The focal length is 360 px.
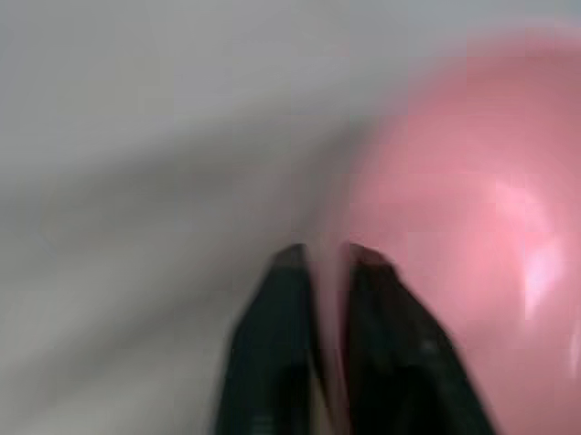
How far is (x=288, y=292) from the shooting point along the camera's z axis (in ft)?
0.226

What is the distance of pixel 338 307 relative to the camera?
0.256ft

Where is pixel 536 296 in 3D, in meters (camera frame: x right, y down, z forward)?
(0.097, 0.031, 0.141)

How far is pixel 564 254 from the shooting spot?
0.136 metres

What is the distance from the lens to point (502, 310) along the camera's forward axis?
0.453 ft

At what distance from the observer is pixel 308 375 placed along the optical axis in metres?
0.061

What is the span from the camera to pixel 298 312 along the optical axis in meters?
0.065

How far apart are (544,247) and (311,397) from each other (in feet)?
0.399

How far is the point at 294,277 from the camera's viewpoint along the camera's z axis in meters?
0.072

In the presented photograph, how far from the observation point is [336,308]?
7.8cm

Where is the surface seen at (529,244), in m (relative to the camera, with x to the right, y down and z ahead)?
(0.092, 0.010, 0.138)

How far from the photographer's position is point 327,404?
0.221ft

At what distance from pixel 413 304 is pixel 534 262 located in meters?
0.100

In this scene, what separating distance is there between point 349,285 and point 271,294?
16mm

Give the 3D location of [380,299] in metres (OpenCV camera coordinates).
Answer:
(0.017, 0.016, 0.070)
